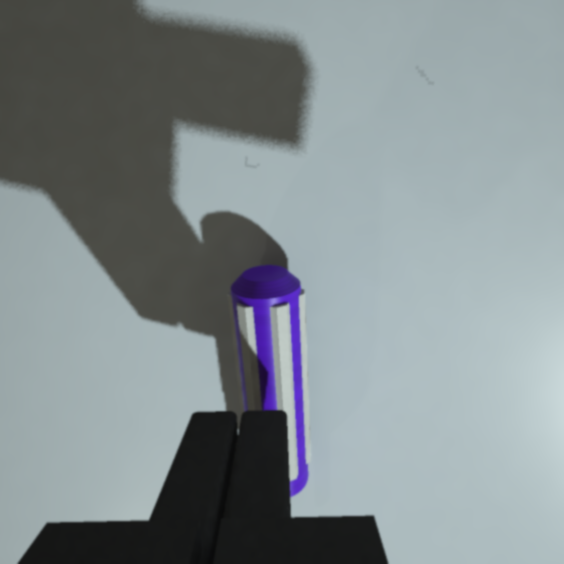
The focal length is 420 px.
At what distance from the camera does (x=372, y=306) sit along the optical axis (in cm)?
10.7

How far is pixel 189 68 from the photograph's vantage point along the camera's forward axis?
9.6 centimetres

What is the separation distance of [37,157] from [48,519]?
154mm

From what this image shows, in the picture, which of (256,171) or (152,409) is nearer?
(256,171)

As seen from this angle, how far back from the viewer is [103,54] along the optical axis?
0.325ft

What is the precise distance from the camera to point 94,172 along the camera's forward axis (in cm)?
11.2

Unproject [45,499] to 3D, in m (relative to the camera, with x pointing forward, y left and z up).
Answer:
(0.175, 0.097, -0.090)

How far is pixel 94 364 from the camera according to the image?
13.9cm

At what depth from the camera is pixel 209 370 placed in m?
0.13

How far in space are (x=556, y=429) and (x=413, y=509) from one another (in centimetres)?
4.9

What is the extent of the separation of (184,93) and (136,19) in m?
0.02

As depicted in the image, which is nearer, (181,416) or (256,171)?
(256,171)

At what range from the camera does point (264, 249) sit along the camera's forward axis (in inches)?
4.27

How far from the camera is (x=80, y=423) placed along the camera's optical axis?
0.497ft

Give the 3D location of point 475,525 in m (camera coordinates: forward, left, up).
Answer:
(0.127, -0.058, -0.073)

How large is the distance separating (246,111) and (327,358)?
6.6cm
